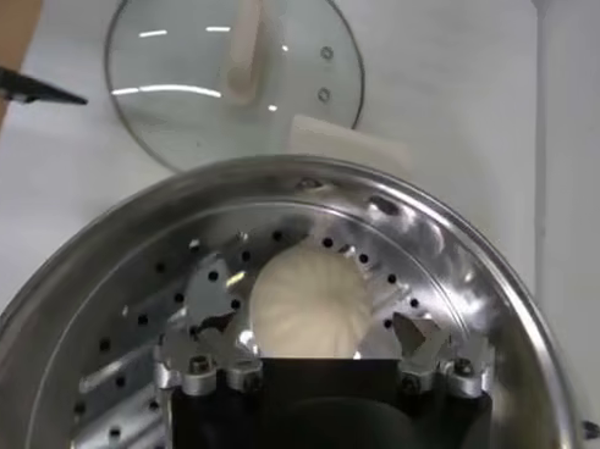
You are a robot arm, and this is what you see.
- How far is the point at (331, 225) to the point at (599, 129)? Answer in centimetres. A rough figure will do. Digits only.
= 36
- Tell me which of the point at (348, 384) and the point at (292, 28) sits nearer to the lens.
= point at (348, 384)
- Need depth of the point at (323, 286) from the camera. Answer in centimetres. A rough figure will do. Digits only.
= 23
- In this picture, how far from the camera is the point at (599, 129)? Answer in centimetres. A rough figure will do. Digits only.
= 43
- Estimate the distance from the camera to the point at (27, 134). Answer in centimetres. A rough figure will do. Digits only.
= 39
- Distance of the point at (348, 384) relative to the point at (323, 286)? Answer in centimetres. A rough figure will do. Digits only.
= 9
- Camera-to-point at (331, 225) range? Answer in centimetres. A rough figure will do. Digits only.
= 27
